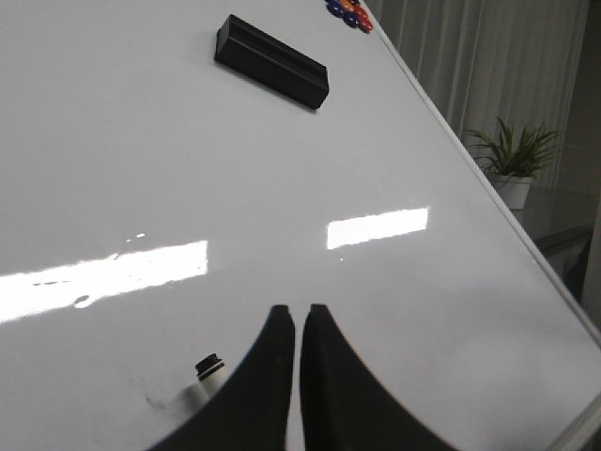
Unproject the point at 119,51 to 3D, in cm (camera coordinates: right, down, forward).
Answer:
(-14.6, -12.5, 37.6)

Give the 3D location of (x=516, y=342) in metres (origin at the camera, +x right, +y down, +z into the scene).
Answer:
(0.209, 0.131, 0.452)

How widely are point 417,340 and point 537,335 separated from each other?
0.185 metres

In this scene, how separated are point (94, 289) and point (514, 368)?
1.199 feet

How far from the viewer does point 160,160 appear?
1.096 ft

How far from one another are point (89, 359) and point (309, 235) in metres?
0.185

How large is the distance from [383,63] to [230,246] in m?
0.466

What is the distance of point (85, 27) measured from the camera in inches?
14.54

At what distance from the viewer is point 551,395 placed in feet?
1.429

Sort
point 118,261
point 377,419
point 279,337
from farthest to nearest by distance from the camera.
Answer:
point 118,261 → point 279,337 → point 377,419

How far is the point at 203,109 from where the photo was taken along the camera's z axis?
0.392m

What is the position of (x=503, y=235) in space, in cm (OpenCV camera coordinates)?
(24.8, 3.5, 57.1)

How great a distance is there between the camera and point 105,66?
358 mm

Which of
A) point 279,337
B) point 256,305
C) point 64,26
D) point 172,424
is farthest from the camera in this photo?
point 64,26

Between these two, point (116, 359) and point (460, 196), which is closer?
point (116, 359)

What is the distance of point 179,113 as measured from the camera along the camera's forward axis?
0.373m

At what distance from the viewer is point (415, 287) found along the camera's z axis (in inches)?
16.12

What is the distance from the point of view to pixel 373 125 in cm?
54.9

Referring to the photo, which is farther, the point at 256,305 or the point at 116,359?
the point at 256,305

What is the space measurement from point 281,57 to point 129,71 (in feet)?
0.513

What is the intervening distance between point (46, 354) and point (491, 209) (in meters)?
0.523

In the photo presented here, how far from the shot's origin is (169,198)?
320 millimetres
